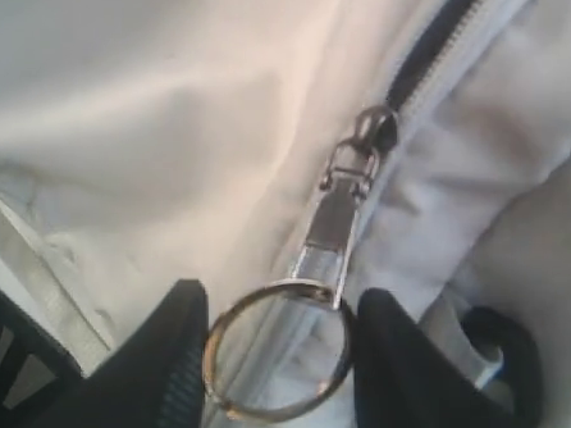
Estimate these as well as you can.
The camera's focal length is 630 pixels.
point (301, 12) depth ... 228 mm.
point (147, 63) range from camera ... 250 mm.
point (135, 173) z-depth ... 249 mm.
